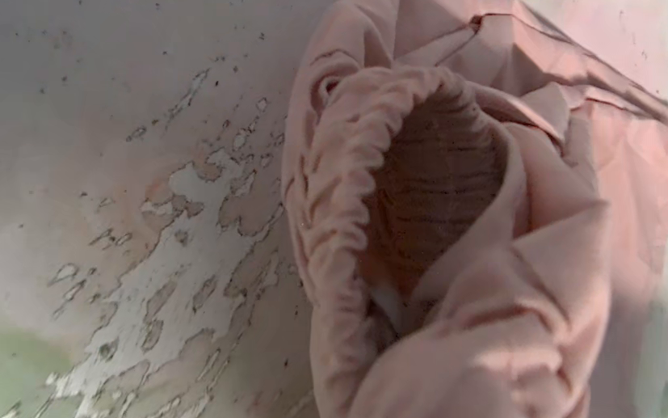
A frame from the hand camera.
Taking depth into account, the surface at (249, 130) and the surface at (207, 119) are 1.7 cm apart.
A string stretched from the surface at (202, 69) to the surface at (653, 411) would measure 61.7 cm.
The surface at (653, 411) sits 58.5 cm from the camera.
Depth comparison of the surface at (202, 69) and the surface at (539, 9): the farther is the surface at (539, 9).
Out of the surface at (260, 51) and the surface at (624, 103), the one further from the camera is the surface at (624, 103).
